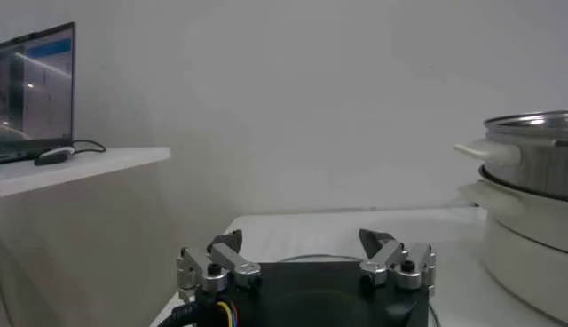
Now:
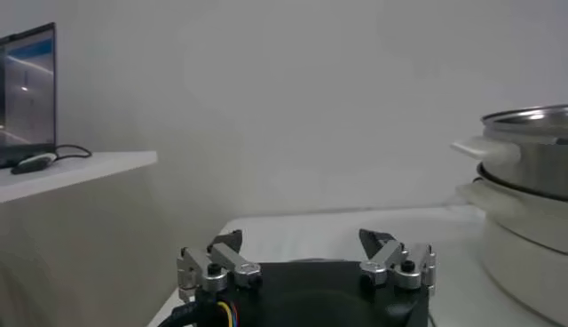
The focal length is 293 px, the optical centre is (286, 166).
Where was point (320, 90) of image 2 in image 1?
[328, 92]
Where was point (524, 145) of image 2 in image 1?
[525, 147]
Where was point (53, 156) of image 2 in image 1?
[72, 150]
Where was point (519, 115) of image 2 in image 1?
[521, 119]
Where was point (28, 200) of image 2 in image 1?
[40, 193]
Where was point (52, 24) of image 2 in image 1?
[72, 23]
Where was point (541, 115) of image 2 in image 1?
[542, 120]
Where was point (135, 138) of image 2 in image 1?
[145, 135]
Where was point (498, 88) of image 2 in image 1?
[502, 93]
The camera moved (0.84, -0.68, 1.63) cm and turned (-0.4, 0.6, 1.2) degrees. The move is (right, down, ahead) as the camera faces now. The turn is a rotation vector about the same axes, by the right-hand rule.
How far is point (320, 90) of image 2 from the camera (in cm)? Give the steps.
Match in image 1: (328, 92)
Lens distortion: small
Corrected for the turn = (328, 92) rotated by (0.4, -0.6, -1.2) degrees = (323, 89)
Disparity in x = 323 - 320 = 3 px, too small to triangulate
Depth by eye ≈ 66.4 cm
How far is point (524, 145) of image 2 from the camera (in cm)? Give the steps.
Match in image 1: (525, 147)
Lens distortion: small
Corrected for the turn = (525, 147) rotated by (0.4, -0.6, -1.2) degrees = (520, 140)
Disparity in y = 140 - 145 = -5 px, too small to triangulate
Depth by eye ≈ 30.6 cm
